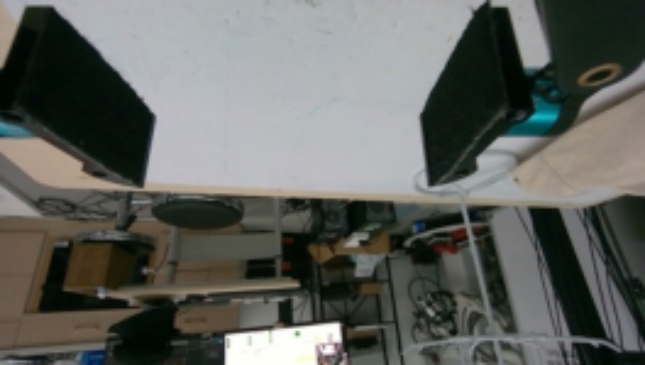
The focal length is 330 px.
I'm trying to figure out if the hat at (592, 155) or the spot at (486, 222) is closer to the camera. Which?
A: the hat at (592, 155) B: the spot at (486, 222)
A
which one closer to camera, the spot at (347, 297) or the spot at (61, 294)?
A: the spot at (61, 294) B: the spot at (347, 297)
A
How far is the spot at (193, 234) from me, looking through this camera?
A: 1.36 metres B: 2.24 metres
B
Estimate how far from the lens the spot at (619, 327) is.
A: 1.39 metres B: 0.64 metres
A
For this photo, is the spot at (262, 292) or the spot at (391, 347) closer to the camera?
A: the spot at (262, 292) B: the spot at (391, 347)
A
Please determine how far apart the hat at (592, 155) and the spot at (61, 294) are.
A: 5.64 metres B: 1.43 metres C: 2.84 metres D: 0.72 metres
C
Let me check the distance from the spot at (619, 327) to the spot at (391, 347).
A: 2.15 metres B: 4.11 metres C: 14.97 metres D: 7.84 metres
A
